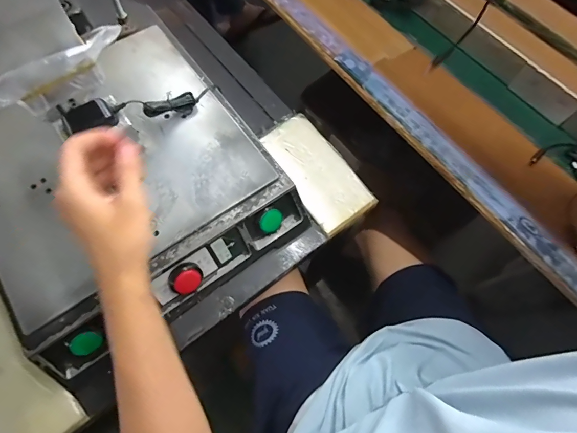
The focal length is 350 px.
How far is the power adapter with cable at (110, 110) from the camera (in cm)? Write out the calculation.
Endpoints: (60, 111), (215, 87)
Actual size: about 21.9 cm
Size in the image = sqrt((215 - 60)^2 + (111 - 87)^2) = 157 px
Depth = focal length * actual size / size in the image = 350 * 21.9 / 157 = 48.8 cm
